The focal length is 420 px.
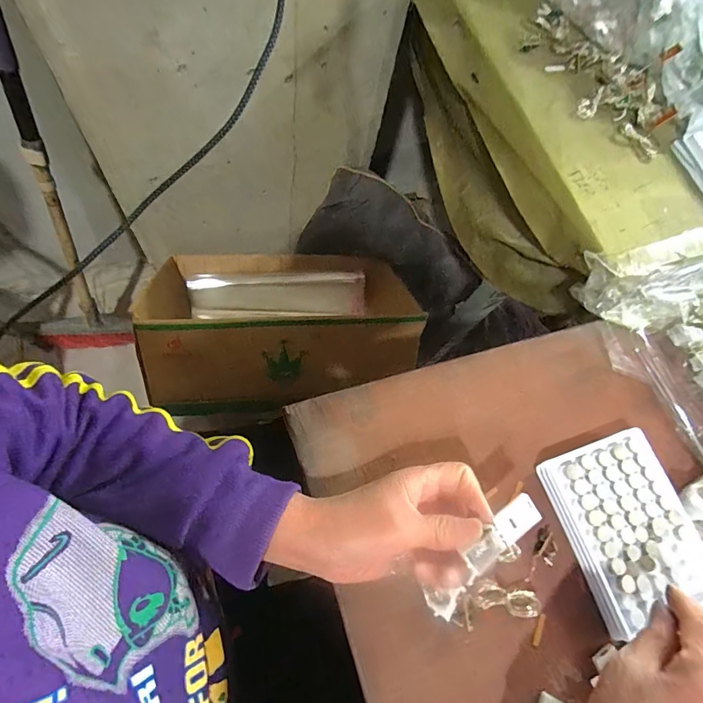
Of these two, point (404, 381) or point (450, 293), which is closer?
point (404, 381)

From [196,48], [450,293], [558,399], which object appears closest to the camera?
[558,399]

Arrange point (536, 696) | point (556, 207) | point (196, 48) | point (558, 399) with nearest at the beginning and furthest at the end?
point (536, 696) → point (558, 399) → point (556, 207) → point (196, 48)

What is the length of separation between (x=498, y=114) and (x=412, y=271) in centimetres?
42.9

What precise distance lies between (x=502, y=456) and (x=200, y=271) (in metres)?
0.684

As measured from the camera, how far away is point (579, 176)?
1.373 feet

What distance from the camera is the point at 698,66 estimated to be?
44.7 cm

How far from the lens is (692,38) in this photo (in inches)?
17.29

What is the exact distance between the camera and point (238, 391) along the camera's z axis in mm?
652

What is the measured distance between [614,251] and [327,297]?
565 millimetres

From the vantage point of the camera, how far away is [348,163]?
2.587ft

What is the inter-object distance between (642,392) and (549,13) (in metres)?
0.456

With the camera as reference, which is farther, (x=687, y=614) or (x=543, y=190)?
(x=543, y=190)

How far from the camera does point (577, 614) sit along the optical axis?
1.028ft

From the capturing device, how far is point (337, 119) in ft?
2.312

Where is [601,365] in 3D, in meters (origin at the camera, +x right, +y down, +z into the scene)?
(0.230, 0.014, 0.391)

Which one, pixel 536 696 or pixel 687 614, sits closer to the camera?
pixel 687 614

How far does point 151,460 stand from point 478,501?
0.217 meters

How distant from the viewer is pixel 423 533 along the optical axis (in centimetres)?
25.3

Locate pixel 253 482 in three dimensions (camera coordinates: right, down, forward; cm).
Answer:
(-6.7, 9.0, 28.3)

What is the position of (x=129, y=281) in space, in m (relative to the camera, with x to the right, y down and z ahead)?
(-0.636, -0.197, 1.183)

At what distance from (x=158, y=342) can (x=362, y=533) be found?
0.452 m

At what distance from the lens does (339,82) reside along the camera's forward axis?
64.7 centimetres
